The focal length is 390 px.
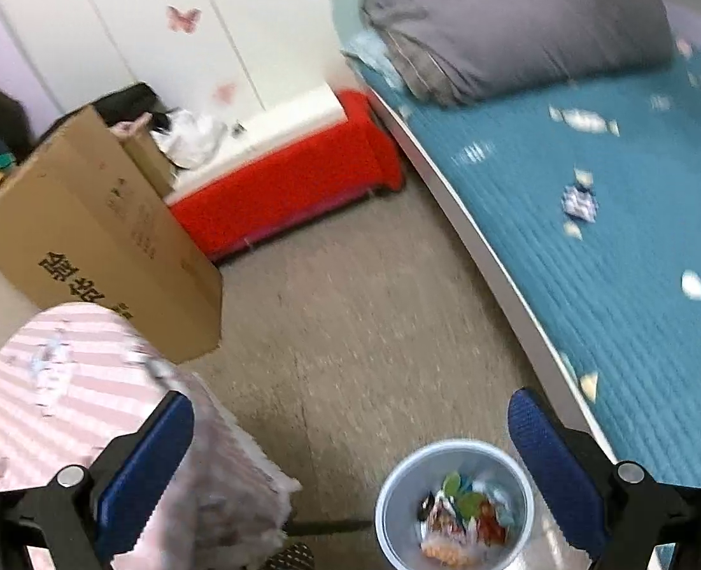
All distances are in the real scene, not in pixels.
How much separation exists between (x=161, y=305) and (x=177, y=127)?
62.8cm

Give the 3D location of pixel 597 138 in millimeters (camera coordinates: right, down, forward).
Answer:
(525, -310, 673)

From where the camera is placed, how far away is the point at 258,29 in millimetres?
1186

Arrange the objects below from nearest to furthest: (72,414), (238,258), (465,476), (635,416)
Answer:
(72,414)
(635,416)
(465,476)
(238,258)

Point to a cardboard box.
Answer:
[95,234]

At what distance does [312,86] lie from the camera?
1396 millimetres

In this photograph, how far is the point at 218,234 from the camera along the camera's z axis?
1360mm

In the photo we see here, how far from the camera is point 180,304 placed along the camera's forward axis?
3.650 feet

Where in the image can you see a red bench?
(286,189)

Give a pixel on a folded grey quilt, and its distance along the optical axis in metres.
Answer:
[515,23], 0.720 metres

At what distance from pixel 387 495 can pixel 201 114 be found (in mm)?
1432

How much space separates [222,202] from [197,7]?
74.7 centimetres

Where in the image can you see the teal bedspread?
(668, 246)

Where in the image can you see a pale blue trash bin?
(454, 520)

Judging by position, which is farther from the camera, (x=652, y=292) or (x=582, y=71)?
(x=582, y=71)

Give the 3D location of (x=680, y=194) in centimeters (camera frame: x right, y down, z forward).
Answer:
(60.1, -16.3, 51.1)

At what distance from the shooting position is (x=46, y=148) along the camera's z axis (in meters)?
0.689

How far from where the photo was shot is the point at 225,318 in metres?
1.333

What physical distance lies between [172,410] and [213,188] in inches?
49.62

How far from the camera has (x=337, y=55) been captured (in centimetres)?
132.1

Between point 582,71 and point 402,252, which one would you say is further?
point 402,252

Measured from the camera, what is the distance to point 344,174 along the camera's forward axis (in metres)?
1.312
